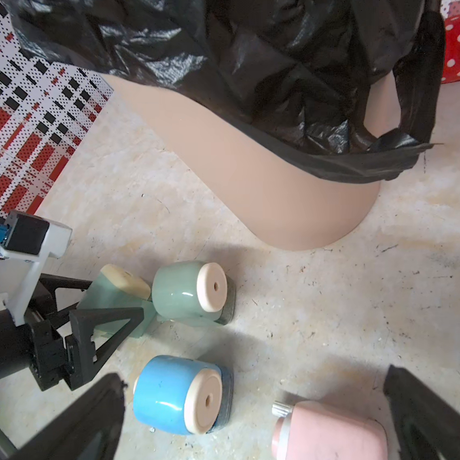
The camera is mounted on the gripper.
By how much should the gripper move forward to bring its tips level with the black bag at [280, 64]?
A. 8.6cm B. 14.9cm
A.

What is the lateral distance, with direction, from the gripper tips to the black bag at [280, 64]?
1.2cm to the right.

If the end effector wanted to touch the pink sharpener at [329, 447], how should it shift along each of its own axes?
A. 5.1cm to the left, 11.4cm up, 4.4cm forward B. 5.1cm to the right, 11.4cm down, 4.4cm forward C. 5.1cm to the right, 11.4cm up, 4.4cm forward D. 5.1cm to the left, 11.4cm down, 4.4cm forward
B.

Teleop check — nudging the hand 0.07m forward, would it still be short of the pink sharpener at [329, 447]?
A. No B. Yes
A.

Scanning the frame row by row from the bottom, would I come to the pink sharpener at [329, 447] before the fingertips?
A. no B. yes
B.

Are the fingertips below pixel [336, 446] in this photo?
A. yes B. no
B.

